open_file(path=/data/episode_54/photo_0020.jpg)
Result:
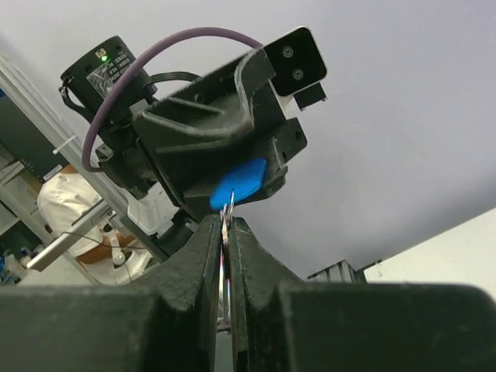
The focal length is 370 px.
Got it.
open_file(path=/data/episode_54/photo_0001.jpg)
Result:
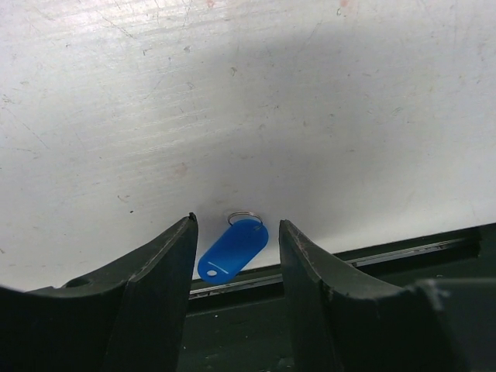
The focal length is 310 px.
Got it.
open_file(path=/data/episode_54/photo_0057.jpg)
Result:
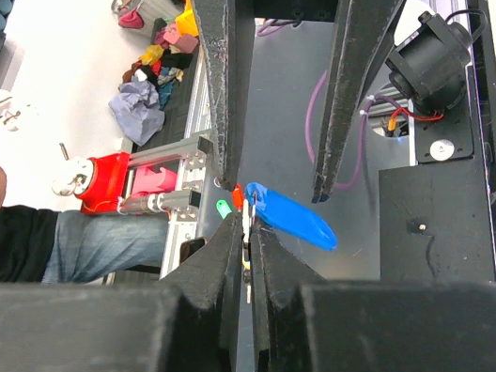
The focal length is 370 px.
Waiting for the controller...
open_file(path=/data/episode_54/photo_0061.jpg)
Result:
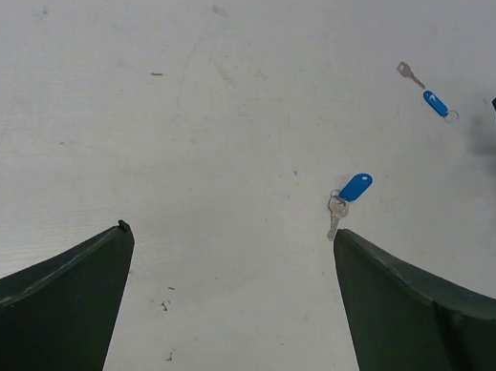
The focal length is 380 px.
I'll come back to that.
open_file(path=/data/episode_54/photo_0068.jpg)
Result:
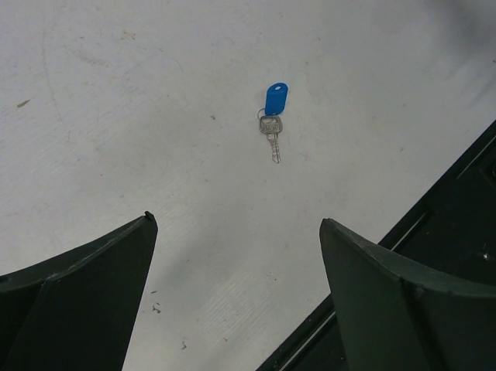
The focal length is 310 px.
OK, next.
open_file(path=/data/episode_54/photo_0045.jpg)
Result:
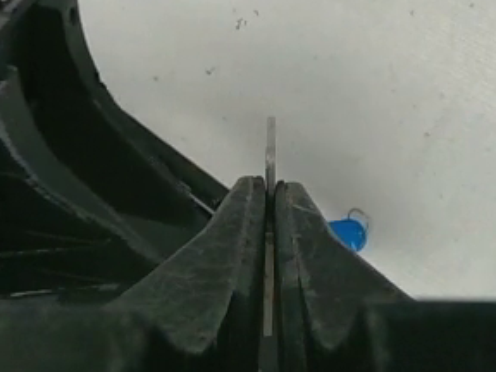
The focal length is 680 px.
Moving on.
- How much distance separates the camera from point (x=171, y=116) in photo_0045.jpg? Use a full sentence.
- Relative to the camera, point (x=171, y=116) in photo_0045.jpg sits at a depth of 0.530 meters.
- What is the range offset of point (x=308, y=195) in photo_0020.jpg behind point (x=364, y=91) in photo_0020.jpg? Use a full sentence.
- The depth gap between point (x=364, y=91) in photo_0020.jpg and the farther point (x=308, y=195) in photo_0020.jpg is 0.096 meters.
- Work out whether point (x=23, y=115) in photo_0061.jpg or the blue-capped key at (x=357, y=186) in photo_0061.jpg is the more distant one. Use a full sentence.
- Given point (x=23, y=115) in photo_0061.jpg and the blue-capped key at (x=357, y=186) in photo_0061.jpg, the farther one from the lens is the blue-capped key at (x=357, y=186) in photo_0061.jpg.
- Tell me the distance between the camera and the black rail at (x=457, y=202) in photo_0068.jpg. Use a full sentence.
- The black rail at (x=457, y=202) in photo_0068.jpg lies at roughly 0.361 meters from the camera.
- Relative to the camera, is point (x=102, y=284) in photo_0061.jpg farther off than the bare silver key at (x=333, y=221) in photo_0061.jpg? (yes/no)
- no
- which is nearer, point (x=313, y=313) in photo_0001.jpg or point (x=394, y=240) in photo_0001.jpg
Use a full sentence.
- Measured from the camera, the closer of point (x=313, y=313) in photo_0001.jpg and point (x=394, y=240) in photo_0001.jpg is point (x=313, y=313) in photo_0001.jpg.
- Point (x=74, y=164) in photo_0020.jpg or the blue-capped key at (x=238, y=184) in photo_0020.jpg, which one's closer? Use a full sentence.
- Of the blue-capped key at (x=238, y=184) in photo_0020.jpg and point (x=74, y=164) in photo_0020.jpg, the lower depth value goes to the blue-capped key at (x=238, y=184) in photo_0020.jpg.
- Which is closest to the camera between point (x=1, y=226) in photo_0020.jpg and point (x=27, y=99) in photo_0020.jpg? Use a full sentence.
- From the camera's viewpoint, the closer of point (x=1, y=226) in photo_0020.jpg and point (x=27, y=99) in photo_0020.jpg is point (x=27, y=99) in photo_0020.jpg.
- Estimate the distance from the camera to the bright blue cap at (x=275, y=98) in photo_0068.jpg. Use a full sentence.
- The image puts the bright blue cap at (x=275, y=98) in photo_0068.jpg at a depth of 0.307 meters.
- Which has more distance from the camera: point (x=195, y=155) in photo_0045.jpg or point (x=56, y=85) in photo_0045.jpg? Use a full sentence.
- Looking at point (x=56, y=85) in photo_0045.jpg and point (x=195, y=155) in photo_0045.jpg, the one further back is point (x=195, y=155) in photo_0045.jpg.
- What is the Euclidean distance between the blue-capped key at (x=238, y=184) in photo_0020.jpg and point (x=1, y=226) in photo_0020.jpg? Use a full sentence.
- Point (x=1, y=226) in photo_0020.jpg lies at a distance from the blue-capped key at (x=238, y=184) in photo_0020.jpg of about 3.196 meters.
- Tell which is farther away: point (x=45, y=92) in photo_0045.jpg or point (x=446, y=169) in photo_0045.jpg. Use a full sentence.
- Of point (x=45, y=92) in photo_0045.jpg and point (x=446, y=169) in photo_0045.jpg, the one with the larger depth is point (x=446, y=169) in photo_0045.jpg.
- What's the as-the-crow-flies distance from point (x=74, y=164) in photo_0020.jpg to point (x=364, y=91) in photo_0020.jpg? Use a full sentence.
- Point (x=74, y=164) in photo_0020.jpg and point (x=364, y=91) in photo_0020.jpg sit about 0.546 meters from each other.
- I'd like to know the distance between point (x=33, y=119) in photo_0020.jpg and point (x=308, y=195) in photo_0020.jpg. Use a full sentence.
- A string stretched from point (x=33, y=119) in photo_0020.jpg to point (x=308, y=195) in photo_0020.jpg would measure 0.538 meters.
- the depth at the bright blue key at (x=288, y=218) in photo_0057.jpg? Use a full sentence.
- As far as I can tell, the bright blue key at (x=288, y=218) in photo_0057.jpg is 0.135 meters from the camera.
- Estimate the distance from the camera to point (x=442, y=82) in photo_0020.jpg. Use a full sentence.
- In camera coordinates, point (x=442, y=82) in photo_0020.jpg has a depth of 0.614 meters.
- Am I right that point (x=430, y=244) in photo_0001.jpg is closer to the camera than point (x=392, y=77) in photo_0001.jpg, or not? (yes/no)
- no
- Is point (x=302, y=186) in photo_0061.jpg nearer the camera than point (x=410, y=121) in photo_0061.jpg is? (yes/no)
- yes
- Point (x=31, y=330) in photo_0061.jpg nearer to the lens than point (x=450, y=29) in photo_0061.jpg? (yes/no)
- yes
